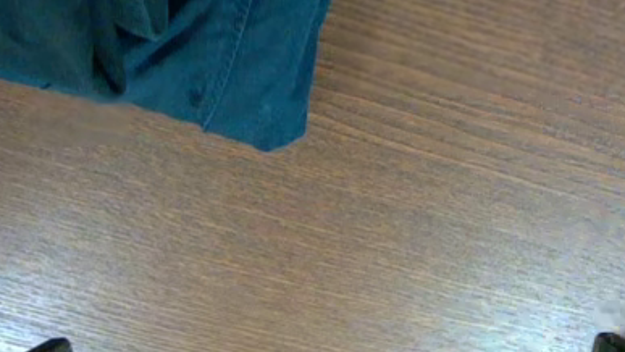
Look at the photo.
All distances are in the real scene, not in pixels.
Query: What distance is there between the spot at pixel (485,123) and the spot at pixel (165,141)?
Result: 14.0 cm.
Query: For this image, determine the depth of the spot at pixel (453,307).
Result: 24.4 cm.
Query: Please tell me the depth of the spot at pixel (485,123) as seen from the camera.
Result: 22.2 cm.
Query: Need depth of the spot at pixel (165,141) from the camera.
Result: 23.5 cm.
